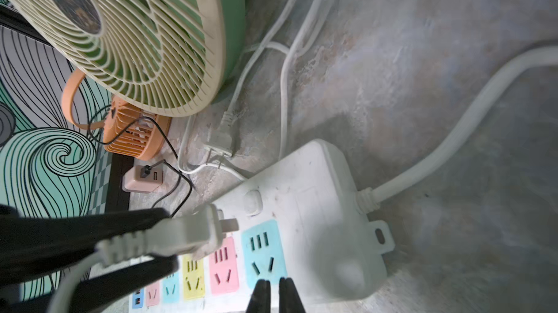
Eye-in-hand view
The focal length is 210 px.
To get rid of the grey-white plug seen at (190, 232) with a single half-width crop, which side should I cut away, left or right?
left
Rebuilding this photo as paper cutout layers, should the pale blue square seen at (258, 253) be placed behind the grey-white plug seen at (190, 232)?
yes
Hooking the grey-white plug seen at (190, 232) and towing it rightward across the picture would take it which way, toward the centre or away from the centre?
toward the centre
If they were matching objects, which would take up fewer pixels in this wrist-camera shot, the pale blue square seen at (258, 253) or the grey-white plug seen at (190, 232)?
the pale blue square
